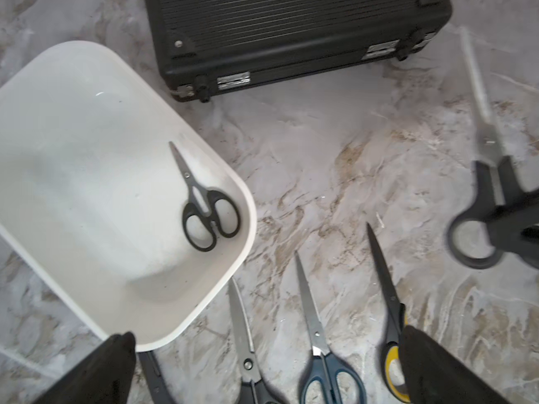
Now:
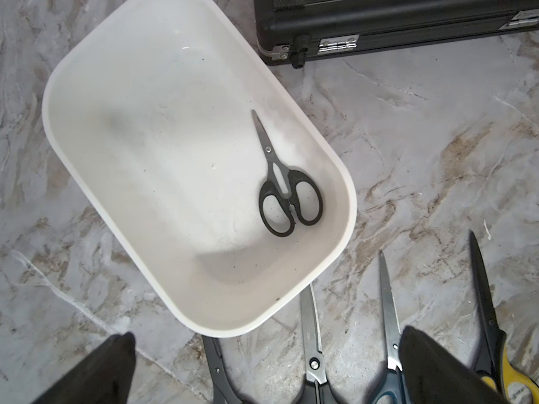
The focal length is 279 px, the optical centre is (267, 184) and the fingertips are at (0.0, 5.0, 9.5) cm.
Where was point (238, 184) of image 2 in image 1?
[162, 209]
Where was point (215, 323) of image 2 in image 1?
[148, 339]
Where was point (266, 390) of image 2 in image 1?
[207, 400]
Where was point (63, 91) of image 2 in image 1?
out of view
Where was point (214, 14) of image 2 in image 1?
[118, 64]
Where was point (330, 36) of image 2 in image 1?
[224, 75]
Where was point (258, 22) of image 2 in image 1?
[160, 68]
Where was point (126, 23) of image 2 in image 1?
[37, 77]
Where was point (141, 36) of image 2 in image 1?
[55, 87]
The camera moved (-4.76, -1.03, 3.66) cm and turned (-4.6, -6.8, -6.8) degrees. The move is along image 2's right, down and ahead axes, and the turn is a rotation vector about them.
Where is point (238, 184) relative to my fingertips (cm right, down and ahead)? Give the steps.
Same point in image 1: (162, 209)
Lens distortion: small
Corrected for the turn = (162, 209) rotated by (4.6, 6.8, 6.8) degrees = (198, 176)
Parallax in x = 198 - 238 = -40 px
Pixels from centre = 198 - 267 = -69 px
Depth = (focal length * move right - pixels from centre * move ahead) / parallax = (279 * (-4.76) - (-69) * 3.66) / (-40) = (-1328.04 - (-252.54)) / (-40) = -1075.5 / (-40) = 26.9 cm
Right of the camera = (x - centre x) * depth / focal length = (238 - 267) * 26.9 / 279 = -2.8 cm
Down from the camera = (y - centre y) * depth / focal length = (184 - 184) * 26.9 / 279 = 0.0 cm
Offset = (right, down, depth) - fingertips = (-2.8, 0.0, 26.9) - (0.0, 5.0, 9.5) = (-2.8, -5.0, 17.4) cm
Between the fingers? no
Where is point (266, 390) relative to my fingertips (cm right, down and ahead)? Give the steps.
Same point in image 1: (207, 400)
Lens distortion: small
Corrected for the turn = (207, 400) rotated by (4.6, 6.8, 6.8) degrees = (221, 356)
Parallax in x = 221 - 266 = -45 px
Pixels from centre = 221 - 267 = -46 px
Depth = (focal length * move right - pixels from centre * move ahead) / parallax = (279 * (-4.76) - (-46) * 3.66) / (-45) = (-1328.04 - (-168.36)) / (-45) = -1159.68 / (-45) = 25.8 cm
Right of the camera ≈ -0.1 cm
Down from the camera ≈ 17.8 cm
Offset = (right, down, depth) - fingertips = (-0.1, 17.8, 25.8) - (0.0, 5.0, 9.5) = (-0.1, 12.8, 16.3) cm
Between the fingers? no
